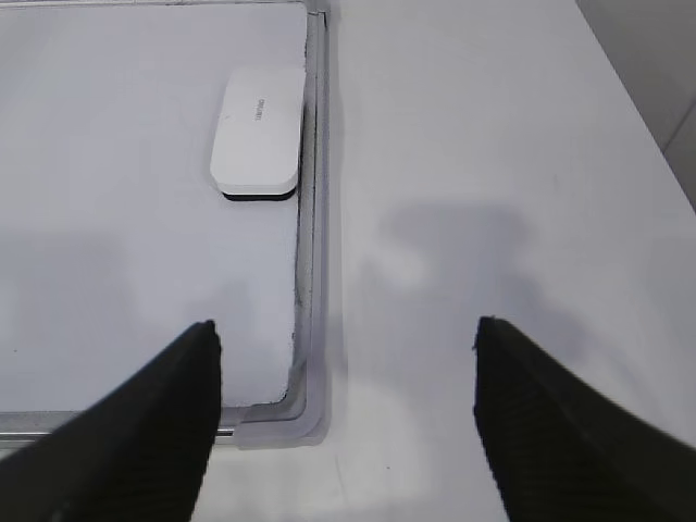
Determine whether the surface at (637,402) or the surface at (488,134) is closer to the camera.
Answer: surface at (637,402)
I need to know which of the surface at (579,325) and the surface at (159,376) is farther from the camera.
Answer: surface at (579,325)
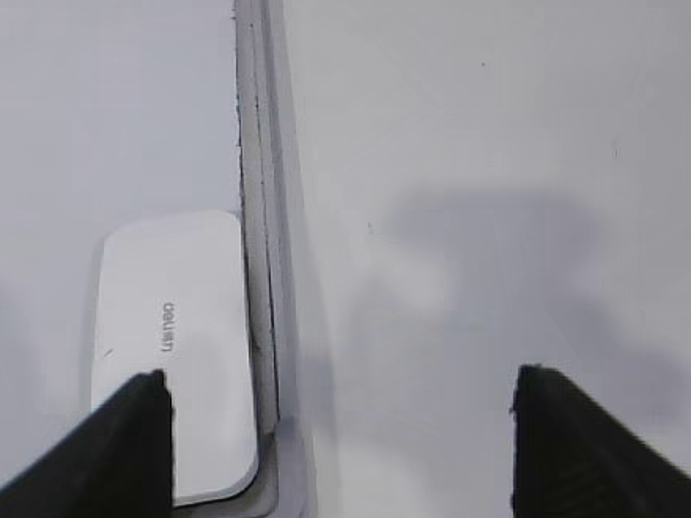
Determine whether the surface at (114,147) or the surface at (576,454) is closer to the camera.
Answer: surface at (576,454)
